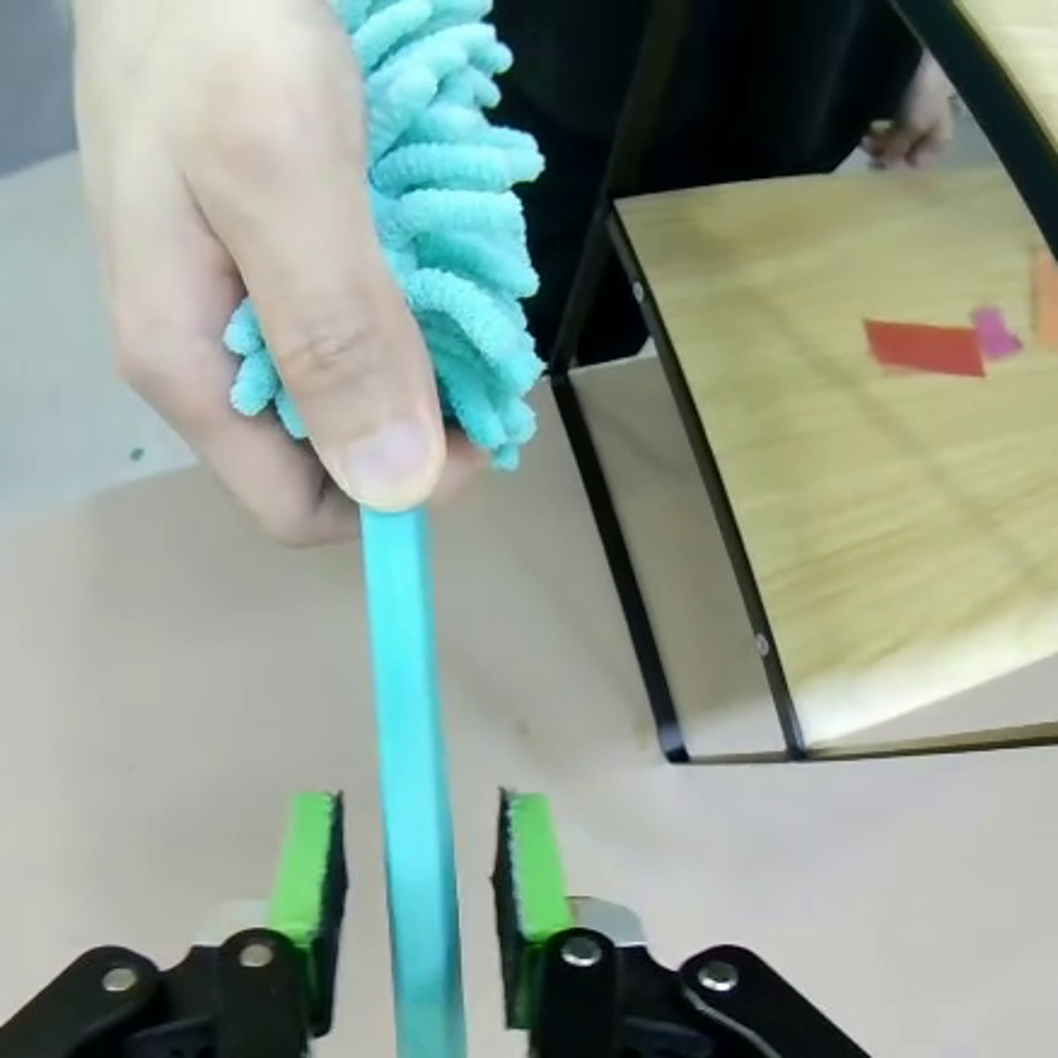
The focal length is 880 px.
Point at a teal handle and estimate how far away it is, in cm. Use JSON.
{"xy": [399, 578], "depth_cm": 13.6}
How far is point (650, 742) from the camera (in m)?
0.409
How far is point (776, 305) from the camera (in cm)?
27.9
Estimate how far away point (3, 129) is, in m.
1.586
